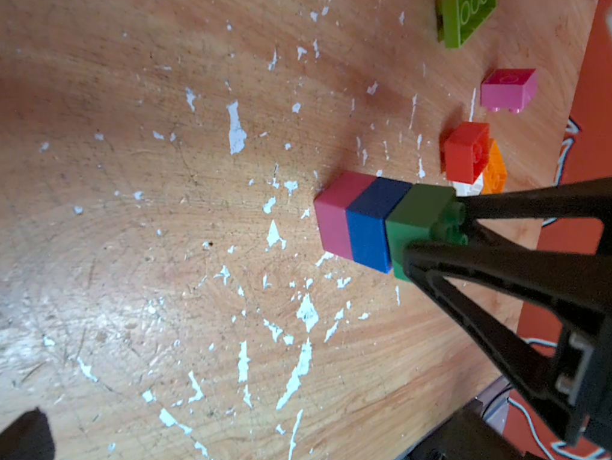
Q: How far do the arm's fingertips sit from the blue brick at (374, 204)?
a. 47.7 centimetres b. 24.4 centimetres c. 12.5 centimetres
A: c.
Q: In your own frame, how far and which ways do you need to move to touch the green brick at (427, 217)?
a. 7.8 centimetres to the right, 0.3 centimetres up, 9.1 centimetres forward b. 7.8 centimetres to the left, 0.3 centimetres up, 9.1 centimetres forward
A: a.
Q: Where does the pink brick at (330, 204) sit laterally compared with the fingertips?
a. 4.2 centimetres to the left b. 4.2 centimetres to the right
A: b.
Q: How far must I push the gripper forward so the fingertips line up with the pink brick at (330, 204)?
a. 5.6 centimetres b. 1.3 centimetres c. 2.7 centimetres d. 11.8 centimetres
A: d.
